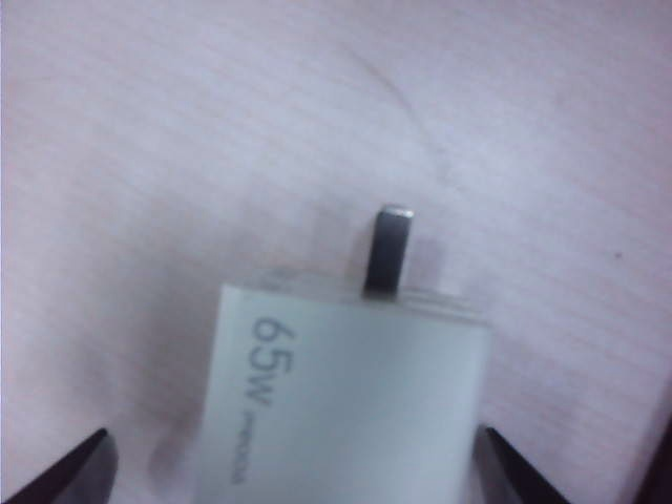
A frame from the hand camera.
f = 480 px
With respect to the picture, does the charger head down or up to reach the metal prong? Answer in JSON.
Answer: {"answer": "up"}
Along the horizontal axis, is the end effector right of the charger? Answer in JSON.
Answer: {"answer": false}
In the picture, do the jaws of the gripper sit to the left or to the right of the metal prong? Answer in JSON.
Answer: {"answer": "left"}
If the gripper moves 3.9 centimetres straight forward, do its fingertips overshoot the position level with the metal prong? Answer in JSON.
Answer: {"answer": true}
